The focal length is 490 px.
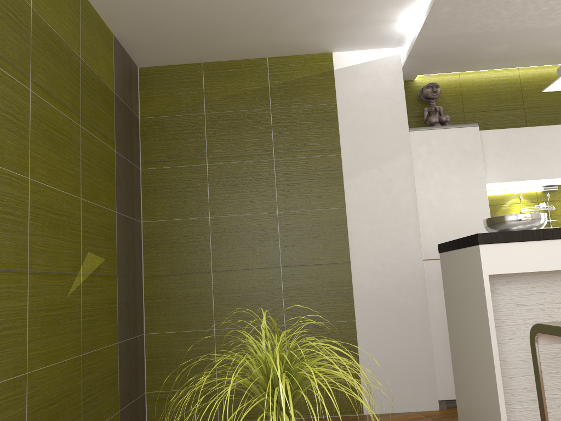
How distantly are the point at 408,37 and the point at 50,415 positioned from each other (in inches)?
133

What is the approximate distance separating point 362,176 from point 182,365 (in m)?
1.94

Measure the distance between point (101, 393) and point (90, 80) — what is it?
1.84 m

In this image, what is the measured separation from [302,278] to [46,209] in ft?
6.25

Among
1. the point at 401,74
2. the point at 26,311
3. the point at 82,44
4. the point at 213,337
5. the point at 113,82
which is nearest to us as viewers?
the point at 26,311

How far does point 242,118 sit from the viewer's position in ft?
12.5

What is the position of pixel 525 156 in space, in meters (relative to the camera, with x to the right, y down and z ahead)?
(1.93, -0.43, 3.83)

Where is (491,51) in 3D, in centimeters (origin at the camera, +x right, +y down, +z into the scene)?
(168, -126, 385)

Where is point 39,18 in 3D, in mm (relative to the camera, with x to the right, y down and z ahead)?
(-1171, -929, 2357)

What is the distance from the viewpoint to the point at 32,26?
7.51ft

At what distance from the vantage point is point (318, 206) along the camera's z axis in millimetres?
3694

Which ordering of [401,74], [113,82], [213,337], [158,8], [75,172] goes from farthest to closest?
[401,74] → [213,337] → [113,82] → [158,8] → [75,172]

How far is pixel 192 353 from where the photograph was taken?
11.7 feet

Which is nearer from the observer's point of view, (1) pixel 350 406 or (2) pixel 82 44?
(2) pixel 82 44

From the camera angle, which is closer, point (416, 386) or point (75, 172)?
point (75, 172)

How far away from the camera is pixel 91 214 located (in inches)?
110

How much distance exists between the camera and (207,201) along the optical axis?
3730mm

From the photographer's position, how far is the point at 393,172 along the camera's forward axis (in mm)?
3714

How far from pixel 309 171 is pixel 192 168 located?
914 millimetres

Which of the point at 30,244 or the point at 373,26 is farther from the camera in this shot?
the point at 373,26

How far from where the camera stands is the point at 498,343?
2409 mm

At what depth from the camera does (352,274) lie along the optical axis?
3612mm

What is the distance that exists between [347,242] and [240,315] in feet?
3.15
